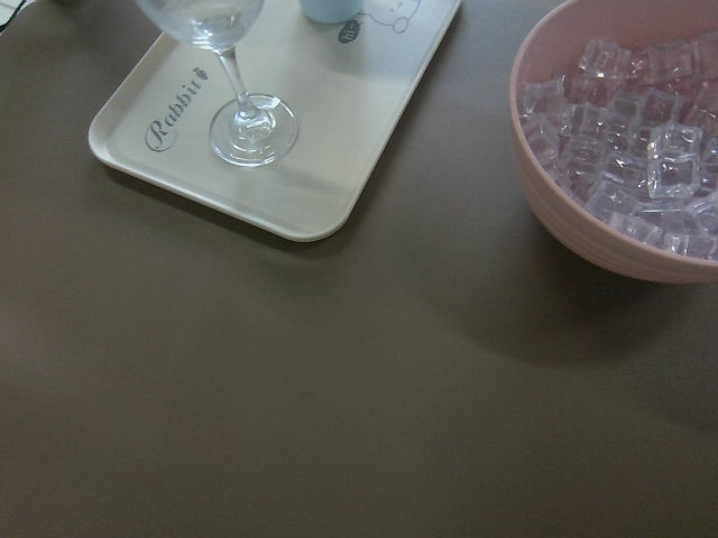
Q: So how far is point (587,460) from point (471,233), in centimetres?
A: Approximately 16.2 cm.
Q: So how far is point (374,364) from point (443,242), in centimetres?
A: Approximately 10.0 cm.
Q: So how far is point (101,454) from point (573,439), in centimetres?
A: Approximately 28.8 cm.
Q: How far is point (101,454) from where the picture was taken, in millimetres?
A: Approximately 320 mm.
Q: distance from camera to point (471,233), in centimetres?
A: Approximately 37.1 cm.
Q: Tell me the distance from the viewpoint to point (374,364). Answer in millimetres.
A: Approximately 336 mm.
